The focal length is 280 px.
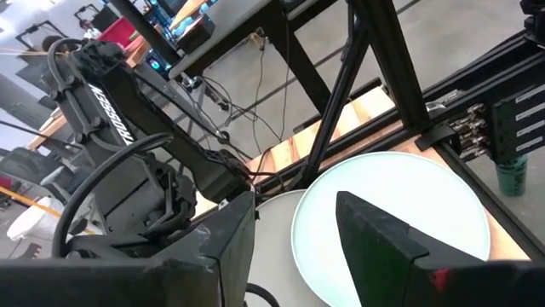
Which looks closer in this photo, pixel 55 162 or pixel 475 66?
pixel 475 66

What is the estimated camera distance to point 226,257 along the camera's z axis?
6.2 centimetres

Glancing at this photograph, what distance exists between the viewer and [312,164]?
1.689 feet

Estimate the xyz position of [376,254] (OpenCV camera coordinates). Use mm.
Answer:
(28, 26, 74)

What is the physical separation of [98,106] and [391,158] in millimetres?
430

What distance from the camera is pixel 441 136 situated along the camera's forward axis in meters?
0.455

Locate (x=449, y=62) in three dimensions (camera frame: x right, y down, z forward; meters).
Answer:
(1.039, -0.559, 1.627)

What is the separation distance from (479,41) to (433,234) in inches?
68.82

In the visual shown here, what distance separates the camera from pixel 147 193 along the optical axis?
0.782 ft

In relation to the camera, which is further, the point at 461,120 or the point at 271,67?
the point at 271,67

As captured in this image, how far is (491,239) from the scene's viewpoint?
0.338m

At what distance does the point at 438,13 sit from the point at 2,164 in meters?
3.987

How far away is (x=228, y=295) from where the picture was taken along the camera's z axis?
6.6 cm

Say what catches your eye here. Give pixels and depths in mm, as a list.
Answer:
- dark robot arm link [102, 94]: 303 mm

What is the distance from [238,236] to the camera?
72 millimetres

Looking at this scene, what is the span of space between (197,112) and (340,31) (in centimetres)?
154.0

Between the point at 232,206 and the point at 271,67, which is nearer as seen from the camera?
the point at 232,206

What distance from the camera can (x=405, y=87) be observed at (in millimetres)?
424
